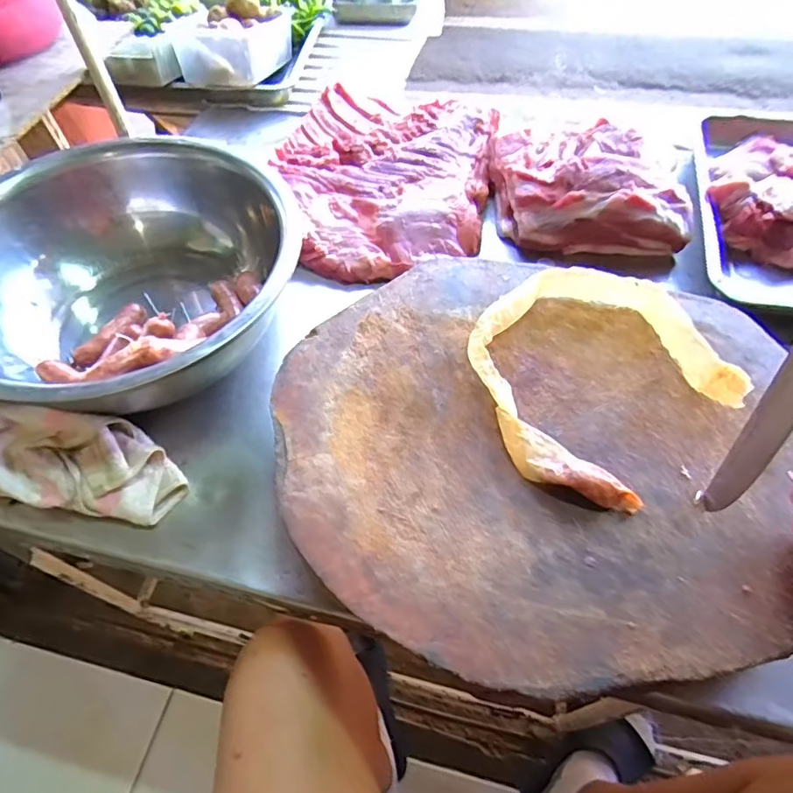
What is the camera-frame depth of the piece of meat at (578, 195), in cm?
72.5
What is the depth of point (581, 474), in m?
0.438
